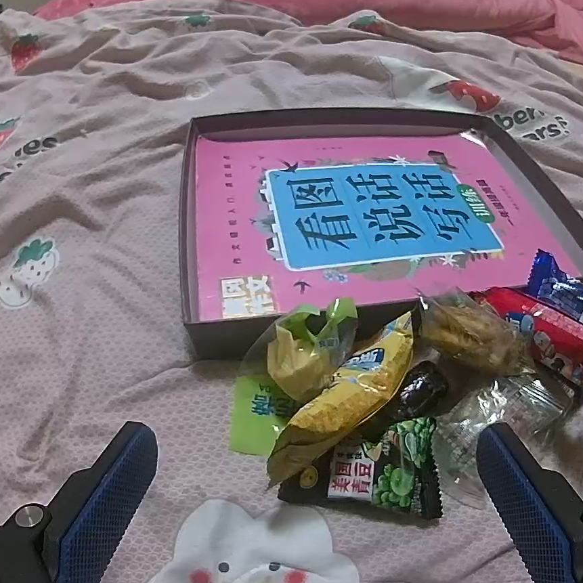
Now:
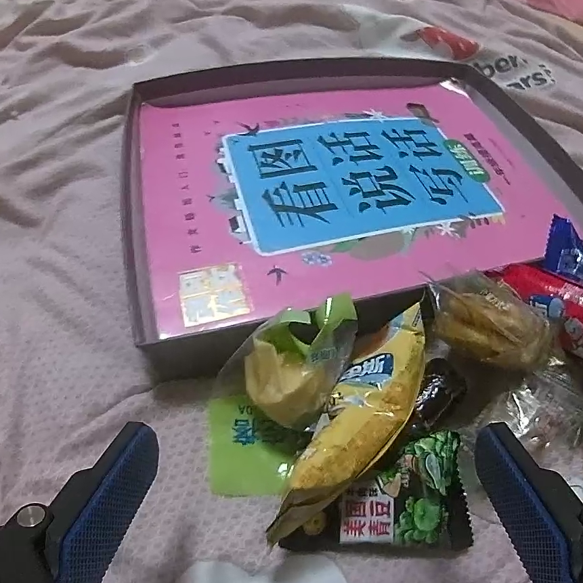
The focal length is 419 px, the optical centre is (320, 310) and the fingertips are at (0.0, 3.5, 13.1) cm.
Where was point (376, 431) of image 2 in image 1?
[362, 401]
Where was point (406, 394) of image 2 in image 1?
[392, 379]
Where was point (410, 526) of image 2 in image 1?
[387, 488]
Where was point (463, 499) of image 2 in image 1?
[435, 474]
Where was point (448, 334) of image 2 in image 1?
[431, 337]
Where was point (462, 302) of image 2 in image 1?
[443, 311]
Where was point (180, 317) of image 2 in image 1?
[219, 312]
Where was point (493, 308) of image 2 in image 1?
[465, 315]
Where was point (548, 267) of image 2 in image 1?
[529, 293]
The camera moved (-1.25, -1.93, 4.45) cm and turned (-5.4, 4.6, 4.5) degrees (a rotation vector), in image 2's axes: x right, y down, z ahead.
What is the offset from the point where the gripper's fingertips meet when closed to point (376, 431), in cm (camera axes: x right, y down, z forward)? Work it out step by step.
In image 1: (362, 401)
Lens distortion: small
Corrected for the turn = (362, 401) rotated by (5.4, -4.6, -4.5) degrees = (333, 358)
Parallax in y = 358 − 431 = -73 px
Pixels from centre = 358 − 310 = 48 px
Depth = (focal length × move down − pixels from centre × move ahead) / parallax = (419 × (-1.93) − 48 × 4.45) / (-73) = (-808.67 − 213.6) / (-73) = -1022.27 / (-73) = 14.0 cm
Right of the camera ≈ 1.9 cm
Down from the camera ≈ 4.2 cm
From the fingertips = (right, down, depth) − fingertips = (1.9, 4.2, 14.0) − (0.0, 3.5, 13.1) = (1.9, 0.7, 0.9) cm
Would the fingertips close on that exact spot? maybe
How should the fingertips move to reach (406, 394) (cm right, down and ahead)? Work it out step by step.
In image 1: (392, 379)
Lens distortion: small
Corrected for the turn = (392, 379) rotated by (5.4, -4.6, -4.5) degrees = (361, 334)
Parallax in y = 334 − 394 = -60 px
Pixels from centre = 334 − 310 = 24 px
Depth = (focal length × move down − pixels from centre × move ahead) / parallax = (419 × (-1.93) − 24 × 4.45) / (-60) = (-808.67 − 106.8) / (-60) = -915.47 / (-60) = 15.3 cm
Right of the camera = (x − centre x) × depth / focal length = (406 − 320) × 15.3 / 419 = 3.1 cm
Down from the camera = (y − centre y) × depth / focal length = (394 − 310) × 15.3 / 419 = 3.1 cm
From the fingertips = (right, down, depth) − fingertips = (3.1, 3.1, 15.3) − (0.0, 3.5, 13.1) = (3.1, -0.4, 2.2) cm
Would the fingertips close on that exact spot? no
